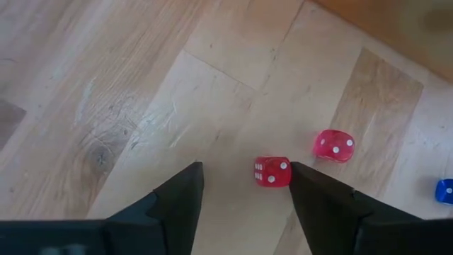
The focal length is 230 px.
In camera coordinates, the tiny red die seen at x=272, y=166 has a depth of 10 cm.
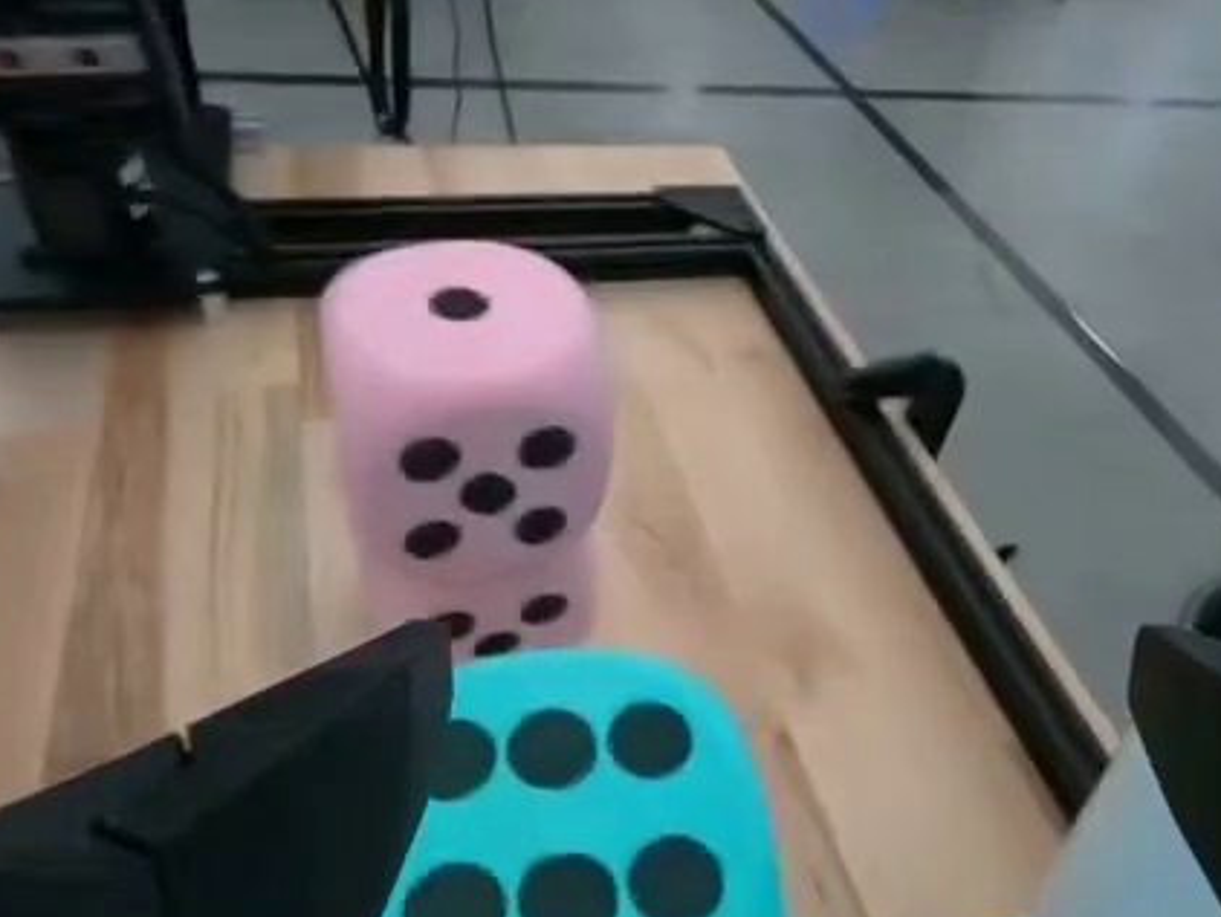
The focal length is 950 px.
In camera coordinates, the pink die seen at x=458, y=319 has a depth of 27 cm.
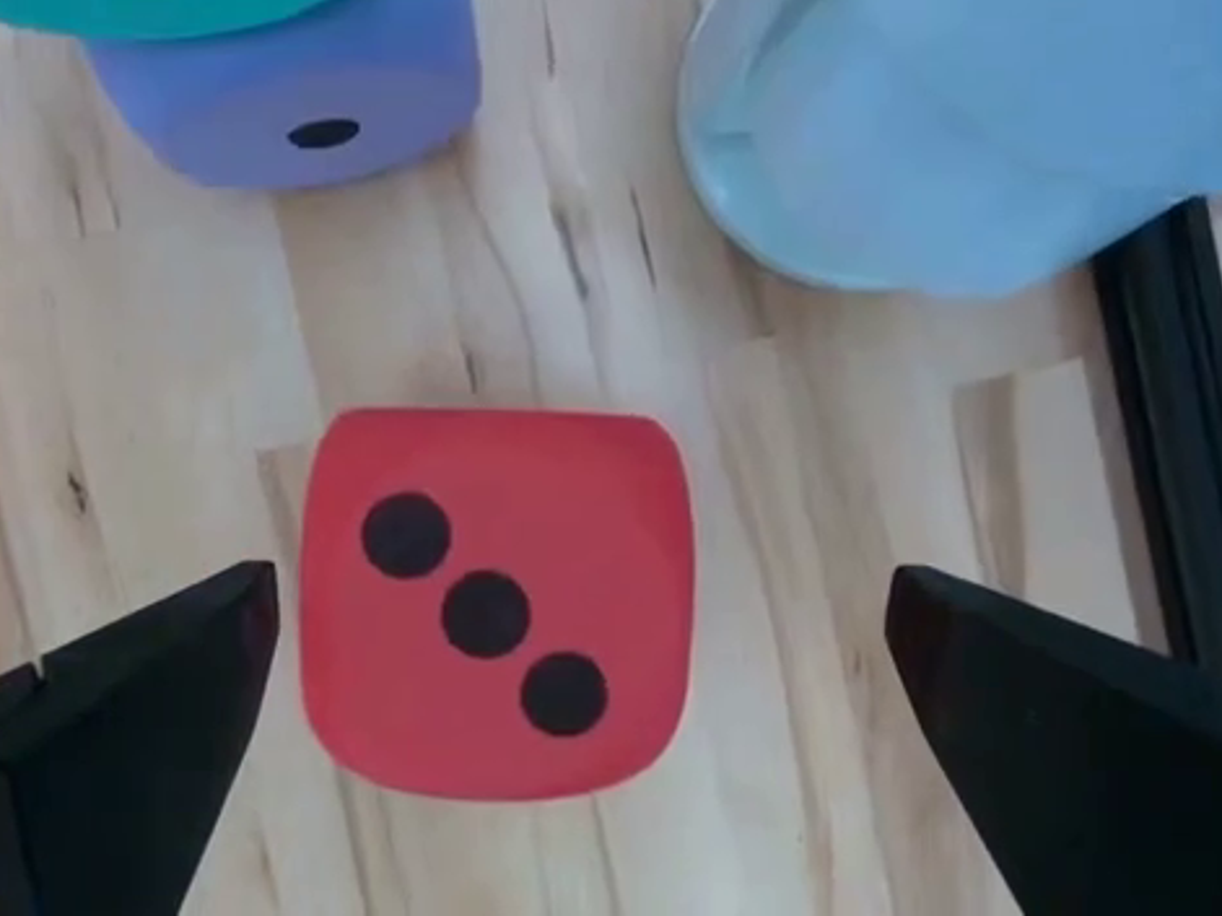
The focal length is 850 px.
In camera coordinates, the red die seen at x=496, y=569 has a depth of 16 cm.
